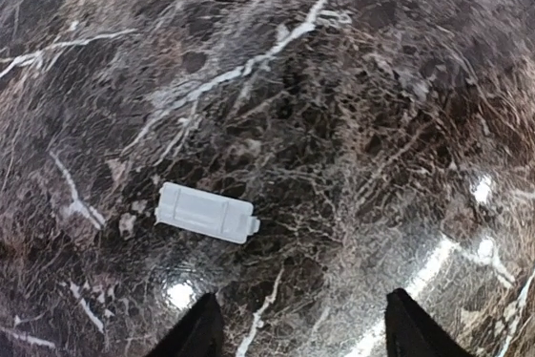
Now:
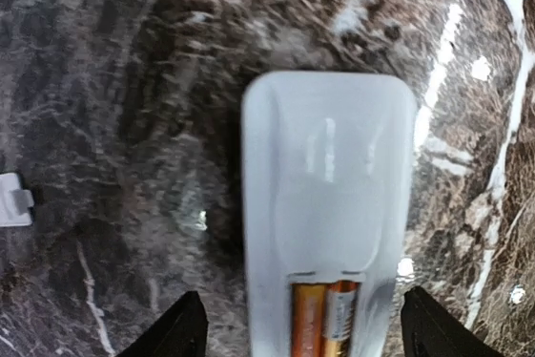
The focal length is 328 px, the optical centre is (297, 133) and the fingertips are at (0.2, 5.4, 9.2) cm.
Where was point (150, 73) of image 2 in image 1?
[389, 188]
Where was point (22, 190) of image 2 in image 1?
[251, 217]
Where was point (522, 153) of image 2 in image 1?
out of view
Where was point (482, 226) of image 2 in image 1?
[509, 320]
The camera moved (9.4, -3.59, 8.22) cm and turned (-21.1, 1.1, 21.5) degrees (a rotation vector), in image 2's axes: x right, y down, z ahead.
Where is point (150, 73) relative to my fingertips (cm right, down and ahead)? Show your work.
Same point in image 1: (389, 188)
Lens distortion: too large to triangulate
Depth by eye ≈ 9.9 cm
Right of the camera ≈ -4.8 cm
Down from the camera ≈ -2.0 cm
Offset = (right, down, depth) − fingertips = (-4.8, -2.0, 9.9) − (0.2, 5.4, 9.2) = (-5.0, -7.4, 0.7) cm
Between the fingers? no
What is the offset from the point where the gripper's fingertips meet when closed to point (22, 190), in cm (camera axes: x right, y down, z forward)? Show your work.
Same point in image 1: (251, 217)
Lens distortion: too large to triangulate
Depth by eye ≈ 10.3 cm
Right of the camera ≈ -11.6 cm
Down from the camera ≈ 2.4 cm
Offset = (right, down, depth) − fingertips = (-11.6, 2.4, 10.3) − (0.2, 5.4, 9.2) = (-11.8, -3.0, 1.1) cm
Between the fingers? no
